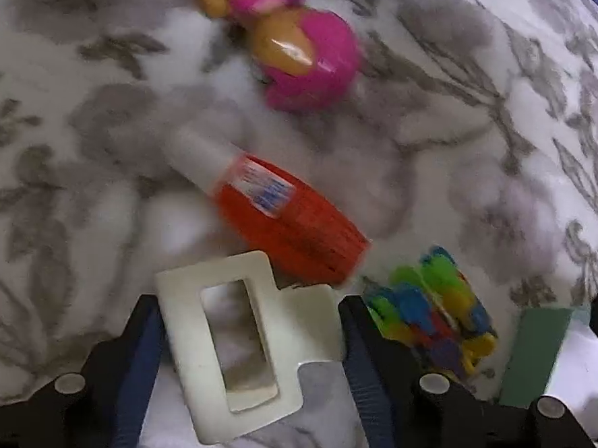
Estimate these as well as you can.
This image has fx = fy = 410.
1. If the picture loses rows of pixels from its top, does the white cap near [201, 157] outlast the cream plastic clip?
No
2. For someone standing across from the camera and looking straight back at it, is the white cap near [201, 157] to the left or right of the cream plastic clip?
Right
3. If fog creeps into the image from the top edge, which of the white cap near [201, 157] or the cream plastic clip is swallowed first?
The white cap
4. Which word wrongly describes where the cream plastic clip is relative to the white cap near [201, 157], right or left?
Left
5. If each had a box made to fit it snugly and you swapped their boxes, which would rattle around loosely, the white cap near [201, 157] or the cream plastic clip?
The white cap
